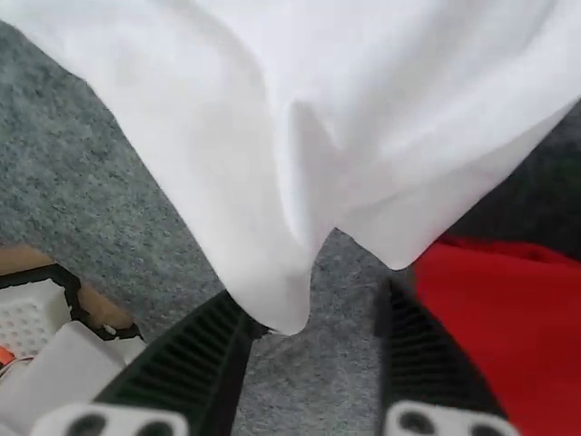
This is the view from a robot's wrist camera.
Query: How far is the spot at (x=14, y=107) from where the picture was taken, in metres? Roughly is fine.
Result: 0.17 m
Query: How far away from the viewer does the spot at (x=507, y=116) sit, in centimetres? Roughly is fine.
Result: 11 cm
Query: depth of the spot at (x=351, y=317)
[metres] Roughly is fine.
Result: 0.19 m
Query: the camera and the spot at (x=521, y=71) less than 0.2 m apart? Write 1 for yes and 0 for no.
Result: 1
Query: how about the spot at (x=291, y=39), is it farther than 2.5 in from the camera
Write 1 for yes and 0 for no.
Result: 1
